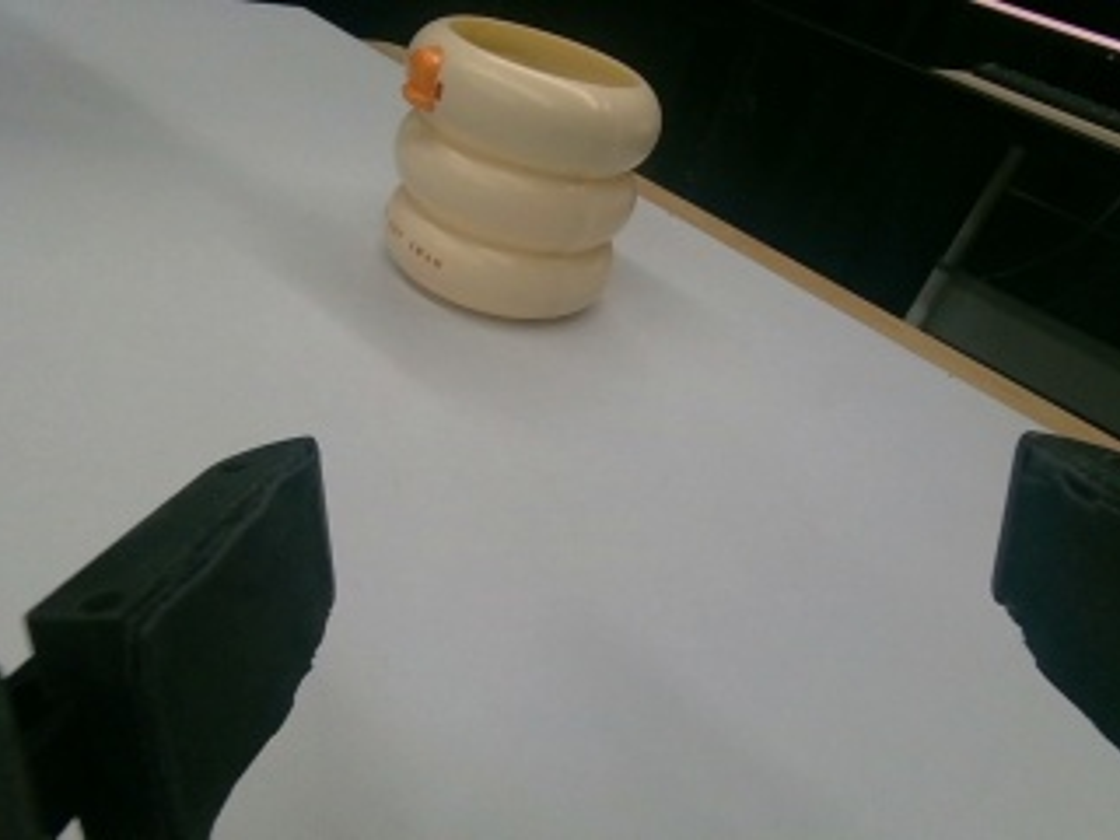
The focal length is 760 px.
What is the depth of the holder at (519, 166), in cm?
30.0
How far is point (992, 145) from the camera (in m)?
1.462
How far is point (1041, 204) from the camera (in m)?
1.470
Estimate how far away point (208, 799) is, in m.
0.064
